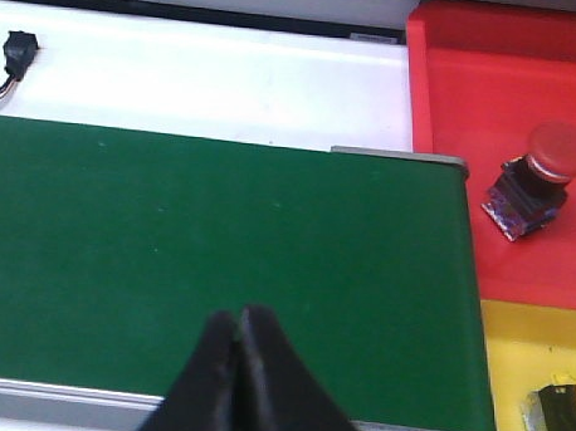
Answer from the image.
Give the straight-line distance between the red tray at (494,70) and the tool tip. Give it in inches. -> 17.0 inches in a straight line.
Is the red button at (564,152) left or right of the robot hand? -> Pretty sure it's right.
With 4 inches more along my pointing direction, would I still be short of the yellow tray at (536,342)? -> yes
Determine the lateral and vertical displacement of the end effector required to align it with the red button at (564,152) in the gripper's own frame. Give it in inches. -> Move 7.0 inches right and 1.1 inches down.
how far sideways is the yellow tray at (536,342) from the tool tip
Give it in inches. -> Just about 6.7 inches right.
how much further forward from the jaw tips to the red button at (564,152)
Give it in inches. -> Approximately 8.8 inches.
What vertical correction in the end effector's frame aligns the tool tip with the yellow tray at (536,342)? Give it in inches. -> The gripper should go 5.3 inches down.
